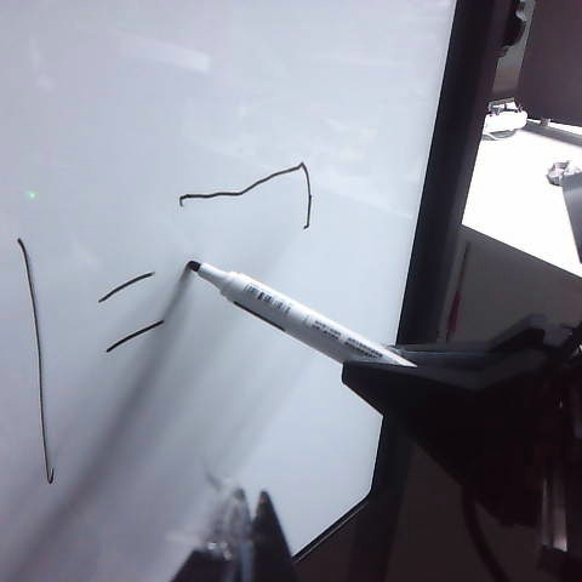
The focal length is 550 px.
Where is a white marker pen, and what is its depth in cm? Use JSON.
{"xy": [260, 300], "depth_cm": 25.3}
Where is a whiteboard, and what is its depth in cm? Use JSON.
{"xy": [63, 120], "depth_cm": 20.1}
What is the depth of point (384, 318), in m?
0.427
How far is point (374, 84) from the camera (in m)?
0.308
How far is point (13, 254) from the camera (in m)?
0.209
